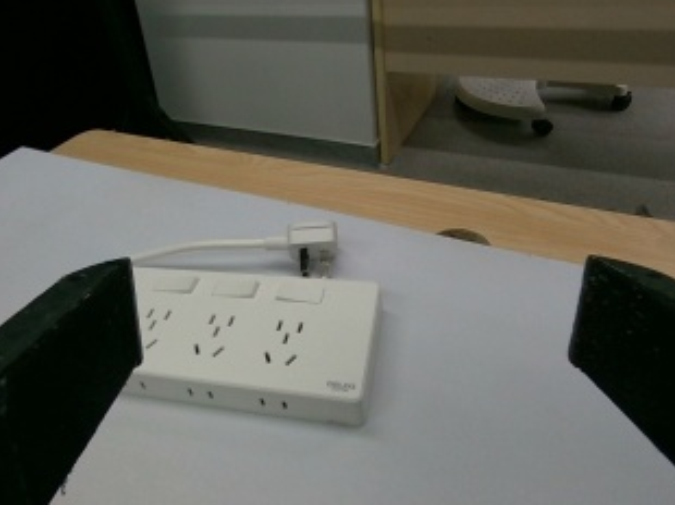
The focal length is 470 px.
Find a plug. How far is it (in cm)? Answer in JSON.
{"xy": [312, 236], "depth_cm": 32.9}
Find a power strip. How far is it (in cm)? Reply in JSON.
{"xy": [258, 340], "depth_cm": 27.3}
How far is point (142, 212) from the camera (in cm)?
44.4
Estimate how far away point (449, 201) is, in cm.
42.9
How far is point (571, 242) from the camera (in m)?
0.365
